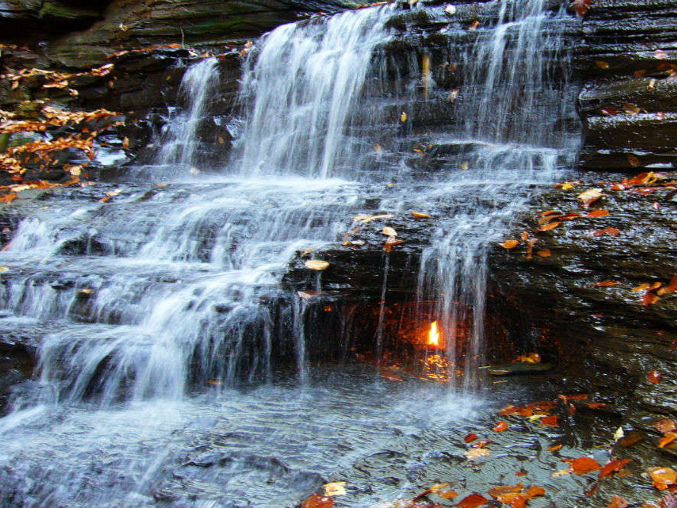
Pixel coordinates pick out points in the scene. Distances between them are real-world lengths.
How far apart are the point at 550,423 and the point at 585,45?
4637mm

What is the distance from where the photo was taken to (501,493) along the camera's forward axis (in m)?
2.65

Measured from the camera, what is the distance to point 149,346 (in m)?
4.09

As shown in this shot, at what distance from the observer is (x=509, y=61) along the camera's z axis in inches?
279

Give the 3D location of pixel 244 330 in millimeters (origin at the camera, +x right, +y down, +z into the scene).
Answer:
(-770, 627, 4260)

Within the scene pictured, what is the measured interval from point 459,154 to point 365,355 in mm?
3372

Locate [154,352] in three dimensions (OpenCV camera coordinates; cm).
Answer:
(-144, 77, 407)

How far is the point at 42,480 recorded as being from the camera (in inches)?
118

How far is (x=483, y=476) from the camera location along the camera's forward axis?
2830 millimetres

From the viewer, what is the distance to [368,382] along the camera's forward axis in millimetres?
4285

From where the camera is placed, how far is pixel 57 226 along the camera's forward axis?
20.5 ft

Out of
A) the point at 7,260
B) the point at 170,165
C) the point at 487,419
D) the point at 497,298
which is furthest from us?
the point at 170,165

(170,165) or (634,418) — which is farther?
(170,165)

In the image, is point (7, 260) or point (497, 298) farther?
point (7, 260)

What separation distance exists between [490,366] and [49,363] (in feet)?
11.6

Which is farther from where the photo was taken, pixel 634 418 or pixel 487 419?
pixel 487 419

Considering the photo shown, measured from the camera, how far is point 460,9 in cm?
764

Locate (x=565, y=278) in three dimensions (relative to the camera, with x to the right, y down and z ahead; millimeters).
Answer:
(1628, 175, 3707)

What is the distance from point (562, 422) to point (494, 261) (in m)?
1.25

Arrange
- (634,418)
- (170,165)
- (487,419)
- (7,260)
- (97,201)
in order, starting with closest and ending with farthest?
(634,418) < (487,419) < (7,260) < (97,201) < (170,165)

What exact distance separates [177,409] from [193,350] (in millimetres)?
494

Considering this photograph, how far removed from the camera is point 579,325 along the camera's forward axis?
11.9 feet

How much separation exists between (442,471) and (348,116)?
6053mm
